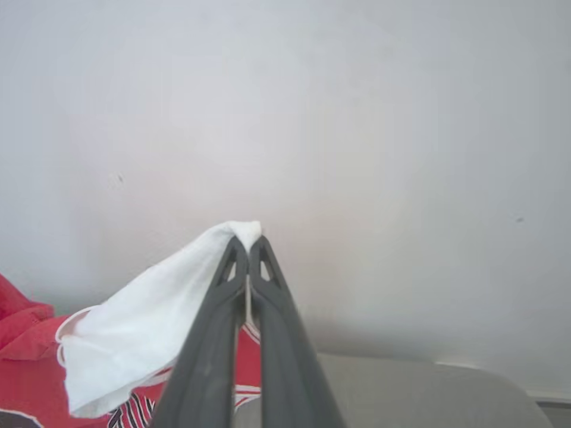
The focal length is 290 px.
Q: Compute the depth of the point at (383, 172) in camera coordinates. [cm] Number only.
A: 36.3
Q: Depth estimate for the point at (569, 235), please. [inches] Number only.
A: 14.4
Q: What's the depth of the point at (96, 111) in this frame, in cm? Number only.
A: 37.9
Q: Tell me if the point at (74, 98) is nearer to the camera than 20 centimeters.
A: No.
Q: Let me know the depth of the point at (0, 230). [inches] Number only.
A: 21.6
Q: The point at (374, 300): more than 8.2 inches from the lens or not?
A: Yes.
